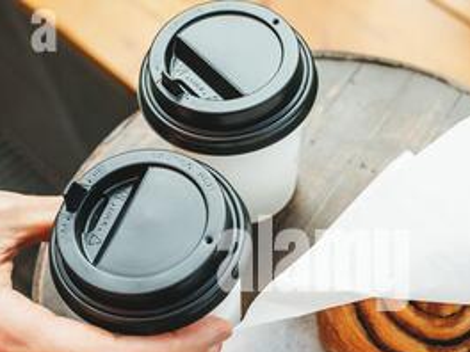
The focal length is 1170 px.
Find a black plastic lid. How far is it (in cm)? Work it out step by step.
Location: (146, 242)
Endpoints: (54, 280), (241, 203)
Apparent size = sqrt((241 - 54)**2 + (280 - 203)**2) = 202 px
Actual size ~ 8.7 cm
Depth = focal length * actual size / apparent size = 1170 * 8.7 / 202 = 50.4 cm
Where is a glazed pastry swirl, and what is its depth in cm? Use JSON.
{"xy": [426, 345], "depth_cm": 56.5}
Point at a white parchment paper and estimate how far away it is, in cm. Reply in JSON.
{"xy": [465, 264], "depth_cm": 54.4}
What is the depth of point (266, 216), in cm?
61.2
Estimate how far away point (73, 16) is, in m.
0.760
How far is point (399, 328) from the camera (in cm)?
56.9
